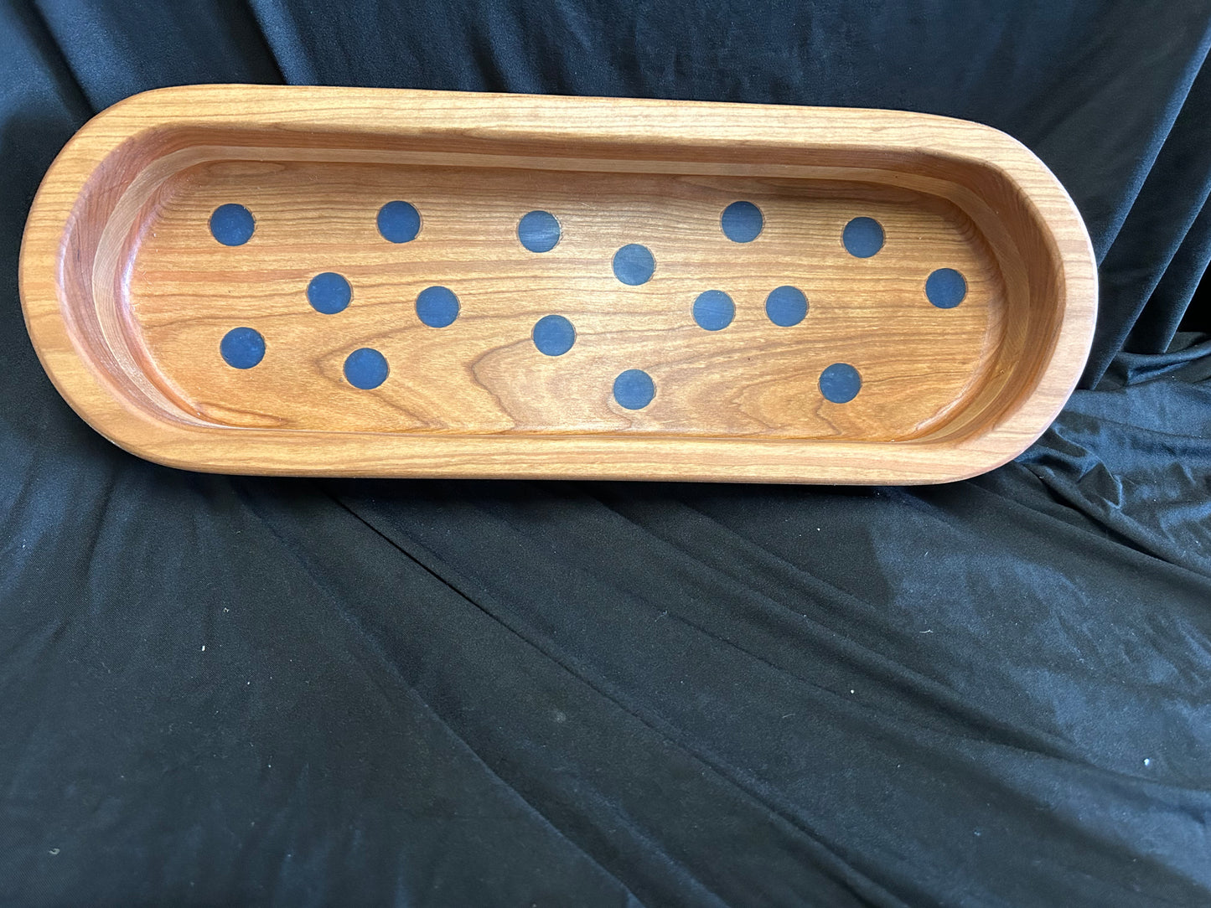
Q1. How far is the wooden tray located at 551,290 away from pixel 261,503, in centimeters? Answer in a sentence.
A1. The wooden tray located at 551,290 and pixel 261,503 sit about 17.0 centimeters from each other.

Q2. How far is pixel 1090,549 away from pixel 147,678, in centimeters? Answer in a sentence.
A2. Pixel 1090,549 and pixel 147,678 sit about 42.9 centimeters from each other.

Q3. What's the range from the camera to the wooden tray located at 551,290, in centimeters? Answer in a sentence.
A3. The camera is separated from the wooden tray located at 551,290 by 44.0 centimeters.

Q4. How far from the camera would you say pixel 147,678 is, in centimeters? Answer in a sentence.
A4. The z-distance from the camera to pixel 147,678 is 36.8 centimeters.

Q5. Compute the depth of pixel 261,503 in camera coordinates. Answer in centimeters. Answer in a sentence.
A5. From the lens, pixel 261,503 is about 41.5 centimeters away.

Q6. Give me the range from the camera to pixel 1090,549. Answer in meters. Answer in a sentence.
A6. The depth of pixel 1090,549 is 0.431 meters.

